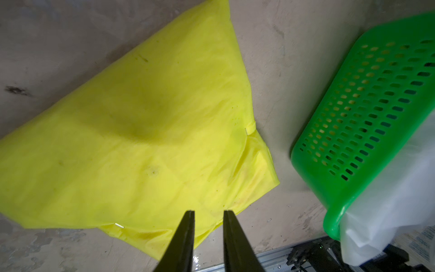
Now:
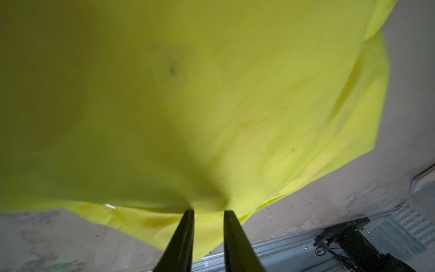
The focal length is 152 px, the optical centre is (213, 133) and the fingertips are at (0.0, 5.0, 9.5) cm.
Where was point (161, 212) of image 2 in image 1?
[150, 229]
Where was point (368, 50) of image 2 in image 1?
[251, 139]
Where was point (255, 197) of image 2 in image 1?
[206, 217]
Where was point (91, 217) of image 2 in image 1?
[111, 233]
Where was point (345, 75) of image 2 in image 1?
[240, 152]
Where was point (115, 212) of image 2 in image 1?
[123, 230]
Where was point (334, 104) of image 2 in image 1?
[236, 167]
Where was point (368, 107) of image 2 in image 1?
[262, 163]
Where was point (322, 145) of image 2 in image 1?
[239, 185]
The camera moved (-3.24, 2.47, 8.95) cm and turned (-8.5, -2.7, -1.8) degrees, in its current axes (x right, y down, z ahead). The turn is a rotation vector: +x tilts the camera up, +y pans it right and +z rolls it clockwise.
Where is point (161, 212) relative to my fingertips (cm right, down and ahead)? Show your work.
Match in image 1: (150, 229)
Lens distortion: small, but non-square pixels can throw off triangulation
Depth ≈ 10.5 cm
Right of the camera ≈ -3.5 cm
Down from the camera ≈ 5.2 cm
Offset = (right, down, depth) - fingertips = (-3.5, 5.2, 10.5) - (0.0, 5.0, 9.5) = (-3.5, 0.2, 1.0) cm
Is that point where the fingertips would close? maybe
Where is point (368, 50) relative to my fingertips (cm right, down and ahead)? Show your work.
Match in image 1: (251, 139)
Lens distortion: small
With the camera's turn undone = (251, 139) rotated by (8.5, 2.7, 1.8) degrees = (259, 118)
Disparity in x = 259 - 368 = -109 px
Pixels from centre = 259 - 213 = 46 px
Depth = (focal length × move right - pixels from centre × move ahead) / disparity = (152 × (-3.24) - 46 × 8.95) / (-109) = (-492.48 - 411.7) / (-109) = -904.18 / (-109) = 8.3 cm
Right of the camera ≈ 8.5 cm
Down from the camera ≈ -4.2 cm
Offset = (right, down, depth) - fingertips = (8.5, -4.2, 8.3) - (0.0, 5.0, 9.5) = (8.5, -9.2, -1.2) cm
Is that point where the fingertips would close? no
